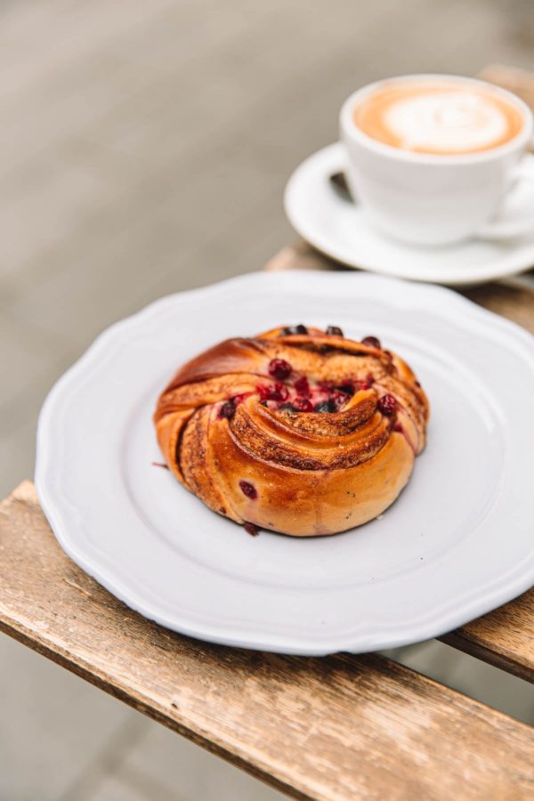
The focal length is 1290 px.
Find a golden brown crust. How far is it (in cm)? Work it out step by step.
Pixel: (287, 440)
Endpoints: (157, 427), (424, 432)
Size in pixels = sqrt((424 - 157)^2 + (432 - 427)^2) = 267 px
True size: about 11.0 cm
Distance from the camera = focal length * true size / size in pixels = 1290 * 11.0 / 267 = 53.1 cm
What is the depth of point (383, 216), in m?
0.70
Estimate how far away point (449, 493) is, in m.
0.53
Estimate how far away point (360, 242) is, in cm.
70.6
